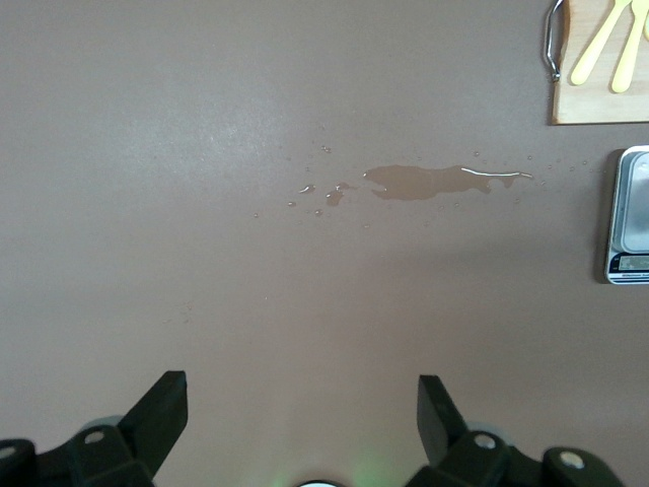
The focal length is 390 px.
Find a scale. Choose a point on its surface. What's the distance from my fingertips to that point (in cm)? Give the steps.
Where the fingertips would meet: at (303, 396), depth ~ 16.4 cm
Scale: at (627, 259), depth ~ 57.7 cm
Ahead = object depth - fingertip depth = 57.7 - 16.4 = 41.3 cm
Right of the fingertips ~ 45.4 cm
Down from the fingertips ~ -4.5 cm
Straight-line distance = sqrt(ahead**2 + right**2 + down**2) = sqrt(41.3**2 + 45.4**2 + (-4.5)**2) = 61.5 cm
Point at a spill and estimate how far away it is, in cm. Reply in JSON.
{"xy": [407, 183], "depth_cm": 58.6}
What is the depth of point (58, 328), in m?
0.65
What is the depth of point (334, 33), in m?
0.54
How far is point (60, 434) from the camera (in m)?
0.70
